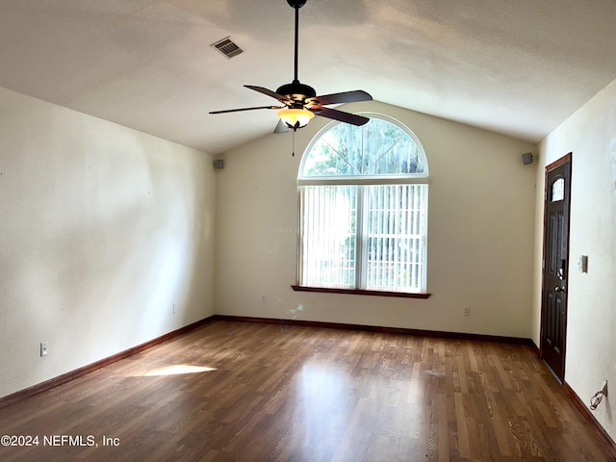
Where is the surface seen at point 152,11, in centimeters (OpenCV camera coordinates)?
(-98, -139, 270)

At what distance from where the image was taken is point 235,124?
5.23 meters

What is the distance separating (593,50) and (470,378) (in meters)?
2.81

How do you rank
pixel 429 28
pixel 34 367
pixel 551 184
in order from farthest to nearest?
pixel 551 184, pixel 34 367, pixel 429 28

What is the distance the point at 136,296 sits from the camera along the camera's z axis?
4.62 m

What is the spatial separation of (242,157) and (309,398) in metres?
3.75

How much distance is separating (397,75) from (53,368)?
13.3ft

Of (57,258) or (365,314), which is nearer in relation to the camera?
(57,258)

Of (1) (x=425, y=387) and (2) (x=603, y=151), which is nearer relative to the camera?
(2) (x=603, y=151)

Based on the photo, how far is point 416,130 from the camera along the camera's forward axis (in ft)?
17.9

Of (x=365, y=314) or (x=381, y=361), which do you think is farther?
(x=365, y=314)

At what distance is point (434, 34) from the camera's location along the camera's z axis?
9.55 feet

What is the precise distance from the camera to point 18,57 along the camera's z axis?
2.85m

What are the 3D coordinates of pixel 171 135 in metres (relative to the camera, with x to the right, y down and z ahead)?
(-1.59, -1.12, 4.99)

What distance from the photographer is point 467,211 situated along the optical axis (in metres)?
5.30

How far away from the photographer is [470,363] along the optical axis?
172 inches

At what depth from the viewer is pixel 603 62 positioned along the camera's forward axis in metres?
2.62

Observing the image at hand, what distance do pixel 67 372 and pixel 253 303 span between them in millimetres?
2745

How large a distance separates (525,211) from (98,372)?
496 cm

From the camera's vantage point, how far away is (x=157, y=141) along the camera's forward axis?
4.95 metres

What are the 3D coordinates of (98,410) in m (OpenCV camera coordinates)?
(-1.55, 1.33, 3.16)

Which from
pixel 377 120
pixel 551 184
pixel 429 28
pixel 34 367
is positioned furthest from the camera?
pixel 377 120

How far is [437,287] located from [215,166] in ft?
11.5
